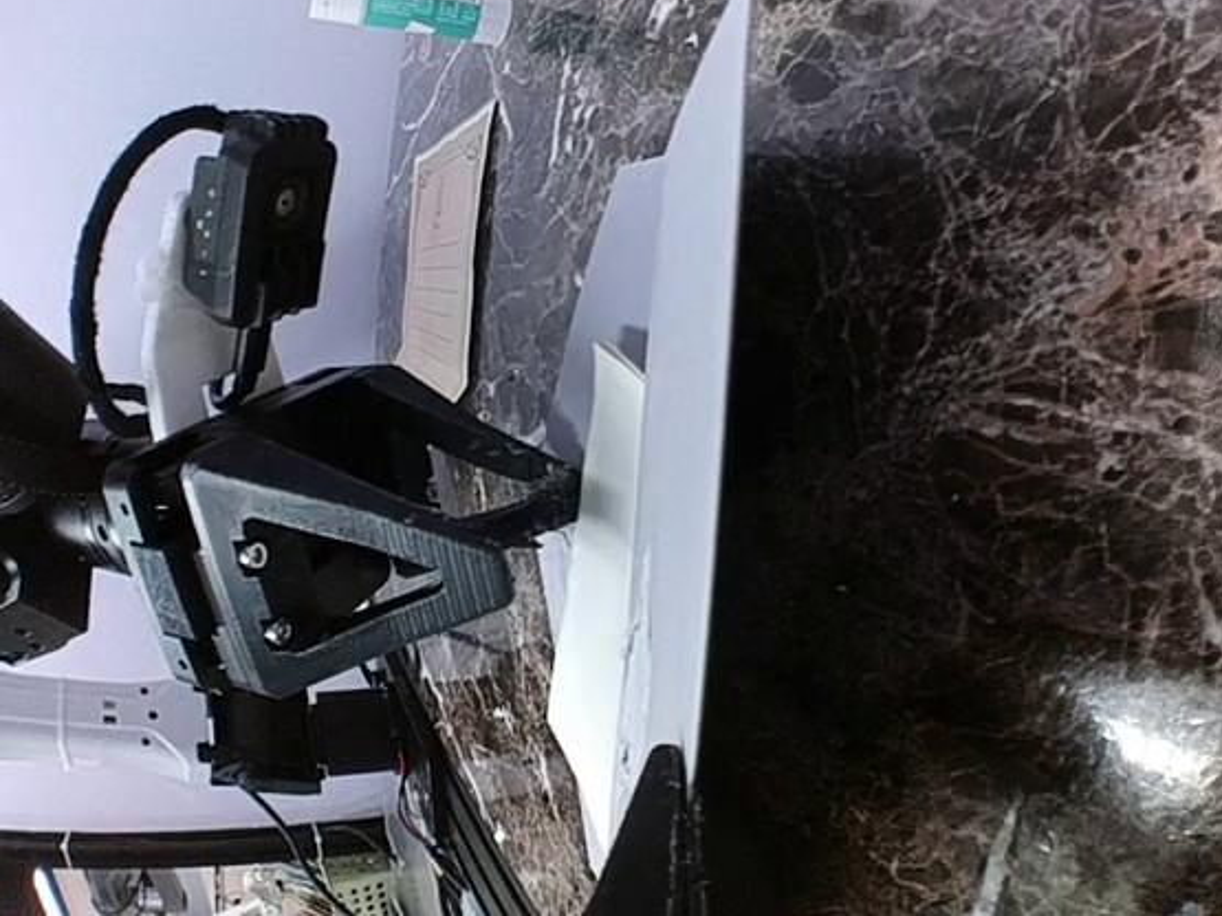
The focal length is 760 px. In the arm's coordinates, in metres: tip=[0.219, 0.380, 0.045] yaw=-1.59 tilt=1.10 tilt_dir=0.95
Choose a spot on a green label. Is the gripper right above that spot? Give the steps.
Green label: pixel (399, 7)
Spot straight below the gripper: (881, 715)
Offset right in the picture ≈ -0.204 m
Offset up in the picture ≈ 0.228 m
Picture right, in the arm's axes = (cos(yaw), sin(yaw)) = (cos(-1.59), sin(-1.59)) = (-0.019, -1.000)
Picture up, in the arm's axes = (-sin(yaw), cos(yaw)) = (1.000, -0.019)
Move = offset right × picture right + offset up × picture up = -0.204 × (-0.019, -1.000) + 0.228 × (1.000, -0.019) = (0.232, 0.200) m
New position = tip + move = (0.219, 0.380) + (0.232, 0.200) = (0.451, 0.580) m
Length of the move = √(0.232² + 0.200²) = 0.306 m
Lined up (within 0.02 m)? 0.306 ≥ 0.02, so no
